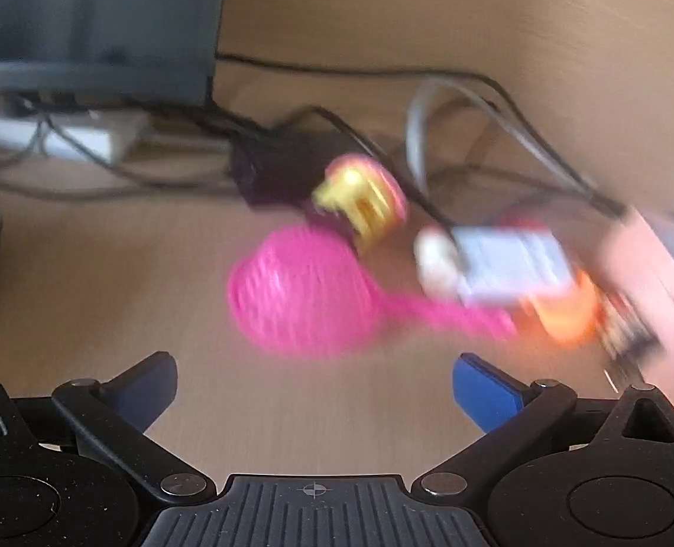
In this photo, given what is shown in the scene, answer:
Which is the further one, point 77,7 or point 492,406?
point 77,7

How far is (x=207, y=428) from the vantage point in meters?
0.161

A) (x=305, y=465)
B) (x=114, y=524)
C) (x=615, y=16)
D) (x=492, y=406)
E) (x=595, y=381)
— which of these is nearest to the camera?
(x=114, y=524)

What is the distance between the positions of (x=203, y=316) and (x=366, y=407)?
87mm

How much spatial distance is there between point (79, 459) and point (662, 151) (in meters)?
0.477

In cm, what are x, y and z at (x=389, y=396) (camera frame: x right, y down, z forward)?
(2.4, 5.5, 19.3)

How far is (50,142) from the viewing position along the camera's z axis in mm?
276

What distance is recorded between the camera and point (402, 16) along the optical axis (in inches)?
11.36

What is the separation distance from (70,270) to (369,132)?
0.249 m

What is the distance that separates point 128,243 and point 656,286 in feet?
1.067

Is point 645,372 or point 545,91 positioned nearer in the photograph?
point 645,372

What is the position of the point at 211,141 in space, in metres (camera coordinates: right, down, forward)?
(-0.098, -0.103, 0.326)

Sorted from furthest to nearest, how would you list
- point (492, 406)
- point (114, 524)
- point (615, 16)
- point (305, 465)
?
point (615, 16) → point (305, 465) → point (492, 406) → point (114, 524)

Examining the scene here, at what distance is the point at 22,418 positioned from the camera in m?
0.068

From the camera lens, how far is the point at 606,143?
1.108ft

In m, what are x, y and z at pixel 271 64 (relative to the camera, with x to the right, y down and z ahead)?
(-0.049, -0.162, 0.312)

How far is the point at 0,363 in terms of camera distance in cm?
15.1

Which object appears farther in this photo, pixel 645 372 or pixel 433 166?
pixel 433 166

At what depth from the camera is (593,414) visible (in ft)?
0.261

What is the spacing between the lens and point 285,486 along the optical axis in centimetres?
6.3

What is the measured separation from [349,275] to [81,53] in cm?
18.1

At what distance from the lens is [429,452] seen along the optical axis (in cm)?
17.4

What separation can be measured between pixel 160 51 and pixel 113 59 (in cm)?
2.7
